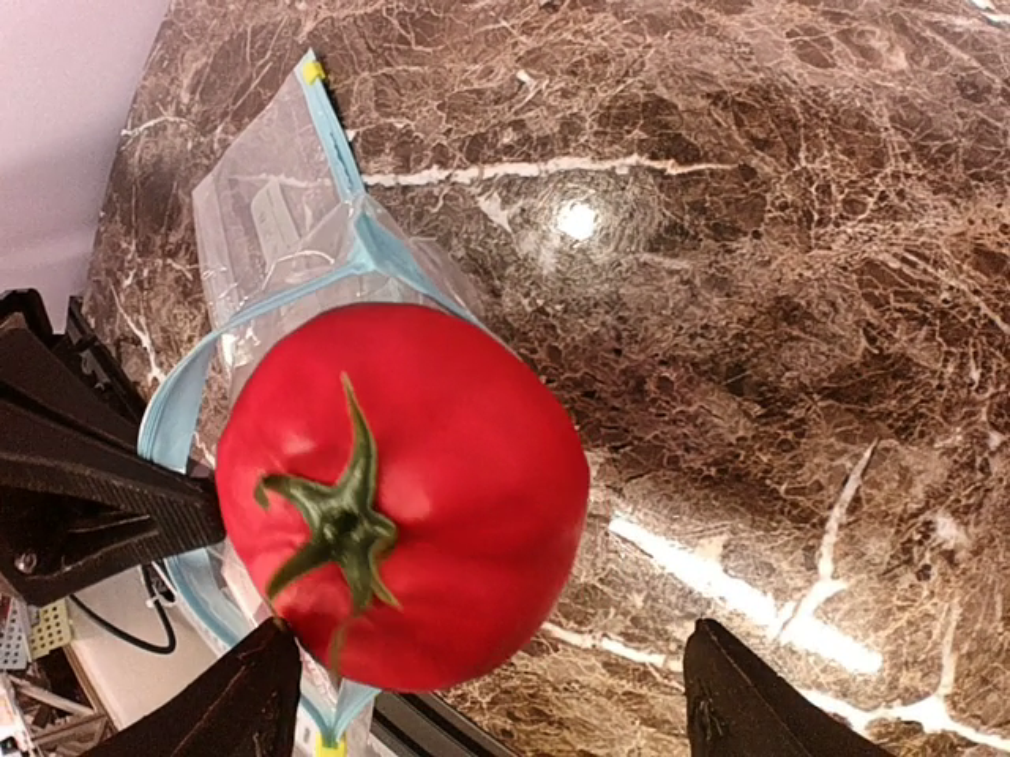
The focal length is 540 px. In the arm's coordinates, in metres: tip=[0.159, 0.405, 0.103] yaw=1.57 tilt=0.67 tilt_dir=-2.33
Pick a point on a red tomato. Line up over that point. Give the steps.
Red tomato: pixel (450, 524)
Going straight down, the gripper lands at: (492, 653)
Error right in the image ≈ 0.000 m
Error up in the image ≈ 0.029 m
Image right, in the arm's axes = (cos(yaw), sin(yaw)) = (cos(1.57), sin(1.57)) = (0.001, 1.000)
Image up, in the arm's axes = (-sin(yaw), cos(yaw)) = (-1.000, 0.001)
Move = error right × image right + error up × image up = 0.000 × (0.001, 1.000) + 0.029 × (-1.000, 0.001) = (-0.029, 0.000) m
Goal = tip + move = (0.159, 0.405) + (-0.029, 0.000) = (0.130, 0.405) m
Length of the move = √((-0.029)² + 0.000²) = 0.029 m
Already lined up (within 0.02 m)? 0.029 ≥ 0.02, so no
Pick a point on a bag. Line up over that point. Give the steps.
Bag: pixel (295, 243)
Going straight down, the gripper lands at: (492, 653)
Error right in the image ≈ -0.166 m
Error up in the image ≈ 0.120 m
Image right, in the arm's axes = (cos(yaw), sin(yaw)) = (cos(1.57), sin(1.57)) = (0.001, 1.000)
Image up, in the arm's axes = (-sin(yaw), cos(yaw)) = (-1.000, 0.001)
Move = error right × image right + error up × image up = -0.166 × (0.001, 1.000) + 0.120 × (-1.000, 0.001) = (-0.120, -0.166) m
Goal = tip + move = (0.159, 0.405) + (-0.120, -0.166) = (0.039, 0.239) m
Length of the move = √((-0.120)² + (-0.166)²) = 0.205 m
Already lined up (within 0.02 m)? 0.205 ≥ 0.02, so no
